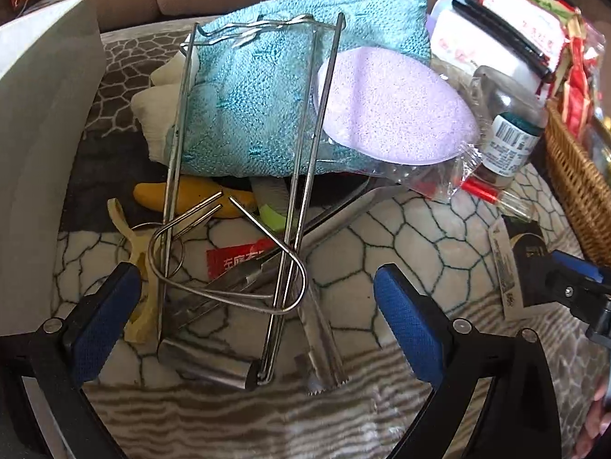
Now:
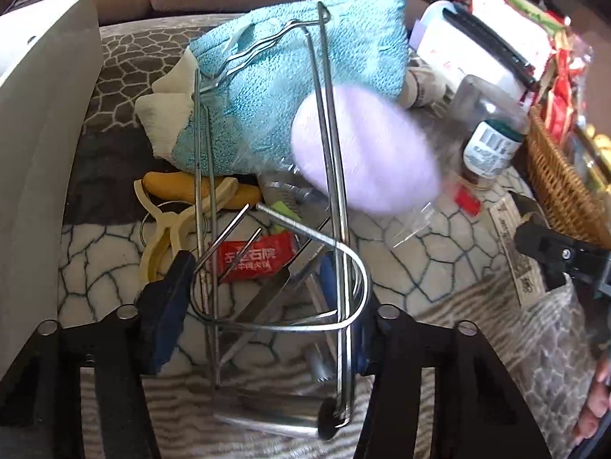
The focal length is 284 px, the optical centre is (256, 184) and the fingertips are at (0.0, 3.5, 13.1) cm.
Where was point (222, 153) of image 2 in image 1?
[213, 153]
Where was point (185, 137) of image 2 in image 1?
[173, 134]
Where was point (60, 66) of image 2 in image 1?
[55, 73]
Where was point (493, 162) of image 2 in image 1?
[511, 158]
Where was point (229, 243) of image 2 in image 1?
[223, 251]
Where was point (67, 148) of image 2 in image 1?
[65, 154]
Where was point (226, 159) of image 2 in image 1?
[218, 160]
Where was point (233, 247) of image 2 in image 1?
[231, 253]
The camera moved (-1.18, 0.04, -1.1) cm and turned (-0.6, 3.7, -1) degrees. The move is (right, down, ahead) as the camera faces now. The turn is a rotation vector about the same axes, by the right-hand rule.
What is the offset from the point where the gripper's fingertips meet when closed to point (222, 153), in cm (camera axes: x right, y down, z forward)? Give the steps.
Same point in image 1: (213, 153)
Lens distortion: small
Without the rotation = (213, 153) rotated by (0.6, -3.7, 1) degrees = (195, 149)
Shift in x = 195 - 222 = -27 px
Pixels from centre = 195 - 256 = -61 px
Depth = (focal length * move right - pixels from centre * move ahead) / shift = (284 * (-1.18) - (-61) * (-1.1)) / (-27) = (-335.12 - 67.1) / (-27) = -402.22 / (-27) = 14.9 cm
Right of the camera = (x - centre x) * depth / focal length = (222 - 256) * 14.9 / 284 = -1.8 cm
Down from the camera = (y - centre y) * depth / focal length = (153 - 184) * 14.9 / 284 = -1.6 cm
From the fingertips = (right, down, depth) - fingertips = (-1.8, -1.6, 14.9) - (0.0, 3.5, 13.1) = (-1.8, -5.1, 1.8) cm
Would closing now pinch that exact spot? no
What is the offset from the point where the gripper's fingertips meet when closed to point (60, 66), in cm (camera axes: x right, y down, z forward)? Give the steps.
Same point in image 1: (55, 73)
Lens distortion: too large to triangulate
Depth by eye ~ 15.4 cm
Right of the camera ~ -14.1 cm
Down from the camera ~ -8.5 cm
From the fingertips = (right, down, depth) - fingertips = (-14.1, -8.5, 15.4) - (0.0, 3.5, 13.1) = (-14.1, -12.0, 2.3) cm
Would closing now pinch that exact spot? no
